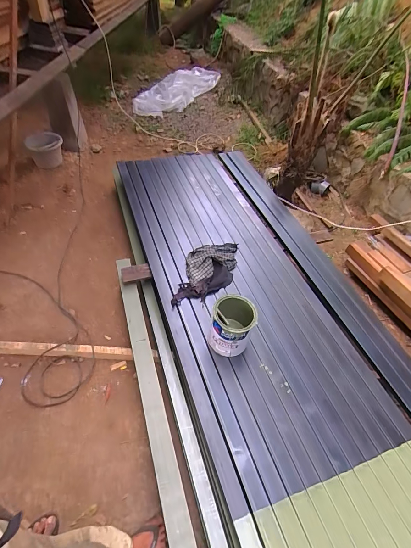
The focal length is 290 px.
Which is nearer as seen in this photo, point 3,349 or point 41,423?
point 41,423

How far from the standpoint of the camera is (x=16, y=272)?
166.3cm

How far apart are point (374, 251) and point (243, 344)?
1.228 m

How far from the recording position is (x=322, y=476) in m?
0.938

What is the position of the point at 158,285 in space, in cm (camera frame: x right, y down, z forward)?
(-22.7, 5.4, 140.5)

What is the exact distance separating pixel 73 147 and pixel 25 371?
6.349ft

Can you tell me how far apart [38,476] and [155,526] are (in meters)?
0.467

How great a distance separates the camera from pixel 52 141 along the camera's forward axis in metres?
2.272

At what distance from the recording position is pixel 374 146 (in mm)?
2302

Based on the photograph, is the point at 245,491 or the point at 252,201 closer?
the point at 245,491

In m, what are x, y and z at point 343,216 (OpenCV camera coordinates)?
(1.095, -0.458, 2.339)

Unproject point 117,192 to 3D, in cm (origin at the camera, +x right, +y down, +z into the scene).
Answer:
(-68.4, -63.0, 227.8)

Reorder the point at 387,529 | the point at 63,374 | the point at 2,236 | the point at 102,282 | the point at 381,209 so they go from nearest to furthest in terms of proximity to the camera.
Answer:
1. the point at 387,529
2. the point at 63,374
3. the point at 102,282
4. the point at 2,236
5. the point at 381,209

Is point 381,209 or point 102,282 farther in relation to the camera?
point 381,209

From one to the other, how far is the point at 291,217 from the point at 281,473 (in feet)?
5.371

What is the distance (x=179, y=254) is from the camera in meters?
1.492

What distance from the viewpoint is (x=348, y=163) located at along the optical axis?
2.509m

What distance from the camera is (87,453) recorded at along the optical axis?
1.163 m

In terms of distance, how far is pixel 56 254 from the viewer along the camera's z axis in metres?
1.841

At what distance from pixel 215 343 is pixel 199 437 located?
13.04 inches

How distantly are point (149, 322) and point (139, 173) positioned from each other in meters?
1.022

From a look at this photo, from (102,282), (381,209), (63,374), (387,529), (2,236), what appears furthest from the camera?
(381,209)

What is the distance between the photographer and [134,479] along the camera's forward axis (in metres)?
1.113
